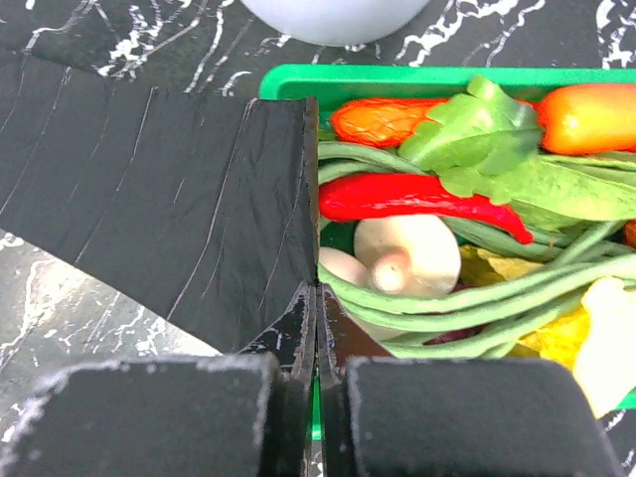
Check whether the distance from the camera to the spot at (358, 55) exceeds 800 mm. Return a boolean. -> False
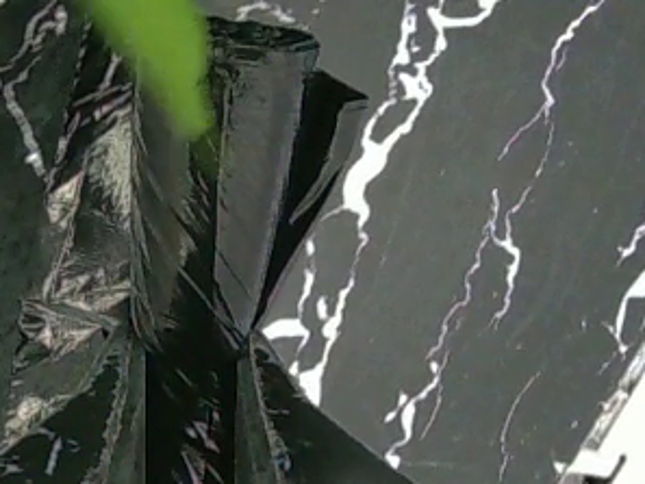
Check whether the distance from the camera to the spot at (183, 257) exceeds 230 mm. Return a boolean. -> False
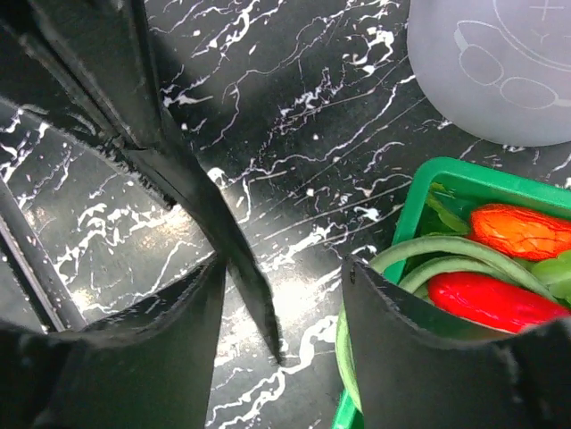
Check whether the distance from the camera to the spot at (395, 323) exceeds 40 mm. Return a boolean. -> True
